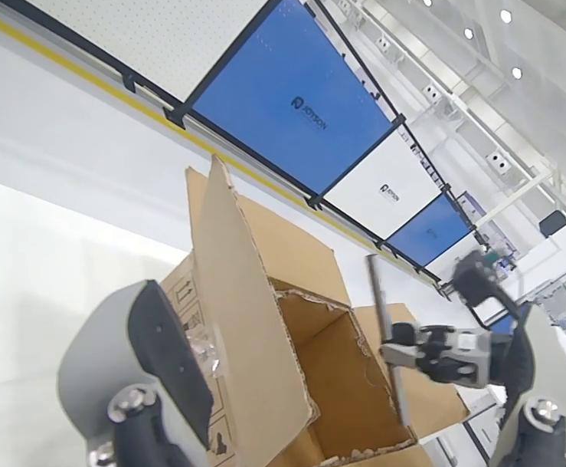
Question: what depth is point (286,181) at
Measure in feet.
Answer: roughly 11.0 ft

Question: Camera-to-point (90,97) range (feet)?
Answer: roughly 6.8 ft

Question: Estimate, in the real 3D scene, the distance from point (201,55) to point (286,181). Measure in feet.
Answer: roughly 4.0 ft

Question: Hey, which is nearer the camera, point (111,152) or point (246,189)?
Answer: point (111,152)

Question: What's the 3D distance point (90,97) to point (230,304) (feet)?
Answer: roughly 7.0 ft

Question: Which of the two, point (230,304) or point (194,161), is further from the camera?
Answer: point (194,161)

Question: distance from point (246,189) to point (194,161) (feet)?
Answer: roughly 1.4 ft

